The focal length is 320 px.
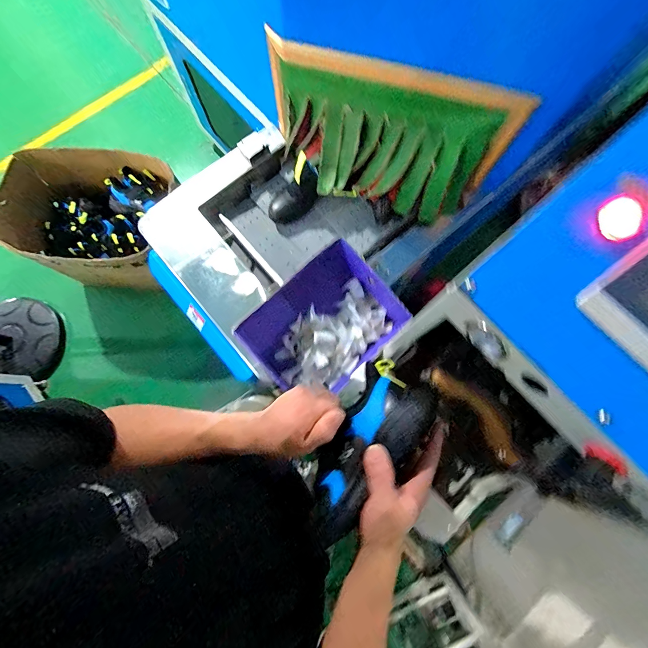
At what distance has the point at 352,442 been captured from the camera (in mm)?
402

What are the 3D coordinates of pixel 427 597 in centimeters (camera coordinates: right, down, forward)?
(35.3, 93.2, 110.5)

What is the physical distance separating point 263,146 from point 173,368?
1.191 m

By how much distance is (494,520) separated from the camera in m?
1.258

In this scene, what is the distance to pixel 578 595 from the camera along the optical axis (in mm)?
858

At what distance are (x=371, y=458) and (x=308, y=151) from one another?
0.840m

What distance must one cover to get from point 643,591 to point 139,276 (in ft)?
6.288

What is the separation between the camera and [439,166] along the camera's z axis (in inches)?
31.75

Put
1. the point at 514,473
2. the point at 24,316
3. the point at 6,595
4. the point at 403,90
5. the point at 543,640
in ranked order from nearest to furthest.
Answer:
the point at 6,595 → the point at 514,473 → the point at 403,90 → the point at 543,640 → the point at 24,316

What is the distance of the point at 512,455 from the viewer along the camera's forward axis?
560mm

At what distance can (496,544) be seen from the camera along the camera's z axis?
1.174 metres

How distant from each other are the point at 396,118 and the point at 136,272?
1.188m

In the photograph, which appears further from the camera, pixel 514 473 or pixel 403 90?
pixel 403 90

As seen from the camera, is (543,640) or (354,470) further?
(543,640)

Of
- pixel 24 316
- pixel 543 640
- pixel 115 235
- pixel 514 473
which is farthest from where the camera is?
pixel 24 316

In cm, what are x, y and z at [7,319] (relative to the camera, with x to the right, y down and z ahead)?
(-149.9, -2.0, 153.7)

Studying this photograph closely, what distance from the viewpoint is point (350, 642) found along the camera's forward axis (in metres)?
0.358

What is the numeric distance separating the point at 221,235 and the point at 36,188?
964mm

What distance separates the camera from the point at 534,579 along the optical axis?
984 mm

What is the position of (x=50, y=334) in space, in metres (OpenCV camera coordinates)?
(-1.305, 0.050, 1.544)

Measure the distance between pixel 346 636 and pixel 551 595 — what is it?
36.13 inches

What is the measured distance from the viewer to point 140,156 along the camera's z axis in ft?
4.268

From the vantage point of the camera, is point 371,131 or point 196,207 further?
point 196,207
